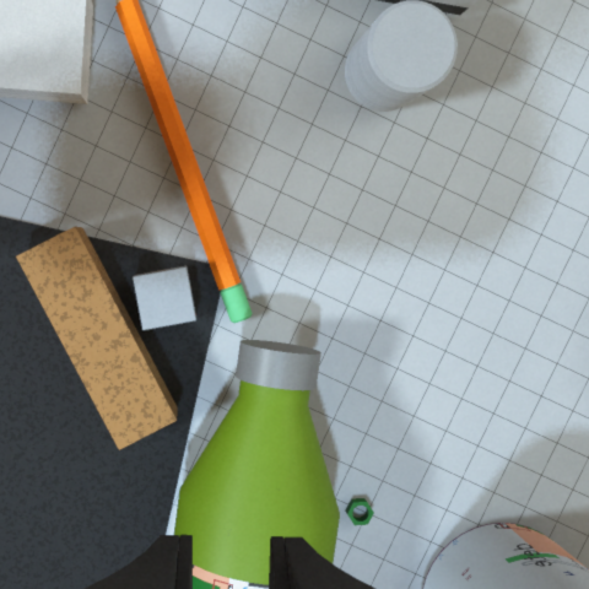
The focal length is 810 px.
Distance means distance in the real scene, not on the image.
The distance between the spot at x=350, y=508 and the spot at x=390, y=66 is 17.3 centimetres.
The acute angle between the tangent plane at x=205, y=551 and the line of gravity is 50°.
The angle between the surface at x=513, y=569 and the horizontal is 90°.
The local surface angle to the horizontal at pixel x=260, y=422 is 31°.
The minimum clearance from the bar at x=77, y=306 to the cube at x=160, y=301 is 0.4 centimetres.
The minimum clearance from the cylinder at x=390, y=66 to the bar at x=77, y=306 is 11.9 centimetres.
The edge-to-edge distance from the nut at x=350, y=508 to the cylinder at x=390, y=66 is 15.8 centimetres.
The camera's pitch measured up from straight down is 8°.
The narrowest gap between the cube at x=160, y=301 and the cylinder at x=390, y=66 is 9.4 centimetres.
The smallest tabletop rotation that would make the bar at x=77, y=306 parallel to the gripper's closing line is 62°.
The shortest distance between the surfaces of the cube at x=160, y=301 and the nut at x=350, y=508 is 10.0 centimetres.
